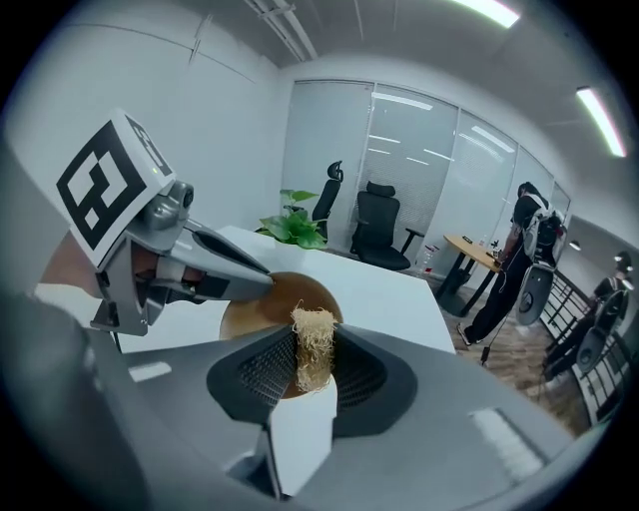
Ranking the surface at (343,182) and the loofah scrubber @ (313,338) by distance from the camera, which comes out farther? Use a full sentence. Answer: Of the surface at (343,182) and the loofah scrubber @ (313,338), the more distant from the viewpoint is the surface at (343,182).
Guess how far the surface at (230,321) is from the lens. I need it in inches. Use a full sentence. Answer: The surface at (230,321) lies at roughly 5.1 in from the camera.
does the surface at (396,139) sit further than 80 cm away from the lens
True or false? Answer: true
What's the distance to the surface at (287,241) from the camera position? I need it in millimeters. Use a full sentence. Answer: The camera is separated from the surface at (287,241) by 382 mm.
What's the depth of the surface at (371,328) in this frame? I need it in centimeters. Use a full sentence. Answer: In camera coordinates, the surface at (371,328) has a depth of 29.9 cm.
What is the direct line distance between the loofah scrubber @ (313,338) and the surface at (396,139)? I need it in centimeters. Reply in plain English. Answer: Straight-line distance, the loofah scrubber @ (313,338) to the surface at (396,139): 211.3 cm.
